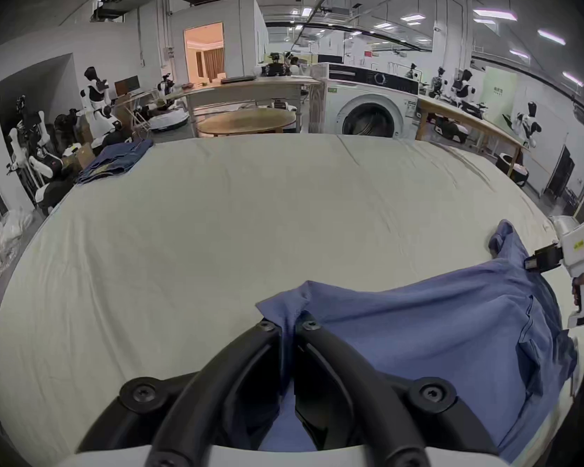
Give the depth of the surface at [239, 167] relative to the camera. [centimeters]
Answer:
approx. 45.5 centimetres
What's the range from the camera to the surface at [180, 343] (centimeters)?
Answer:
approx. 17.9 centimetres
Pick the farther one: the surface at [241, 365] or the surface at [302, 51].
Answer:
the surface at [302, 51]
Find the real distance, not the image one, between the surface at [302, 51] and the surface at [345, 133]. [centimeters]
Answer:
approx. 676.9 centimetres
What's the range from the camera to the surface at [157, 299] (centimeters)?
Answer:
approx. 21.2 centimetres
